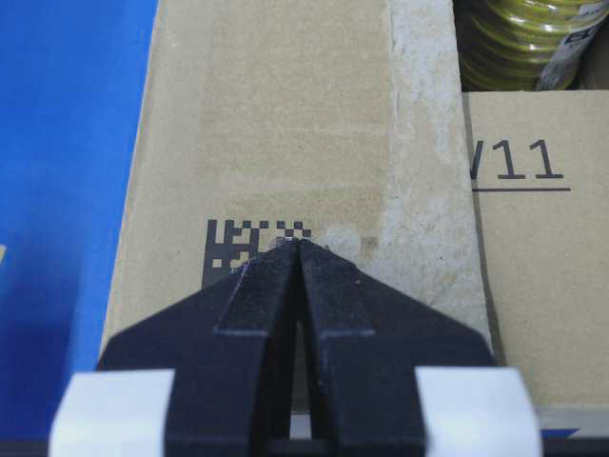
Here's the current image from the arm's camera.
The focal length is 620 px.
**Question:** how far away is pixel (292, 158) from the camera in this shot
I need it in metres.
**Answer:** 0.207 metres

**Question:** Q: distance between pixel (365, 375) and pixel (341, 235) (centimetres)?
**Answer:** 11.1 centimetres

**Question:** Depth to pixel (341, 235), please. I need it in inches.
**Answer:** 7.6 inches

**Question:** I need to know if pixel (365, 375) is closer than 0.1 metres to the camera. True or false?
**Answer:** true

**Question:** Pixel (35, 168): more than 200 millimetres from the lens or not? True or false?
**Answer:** true

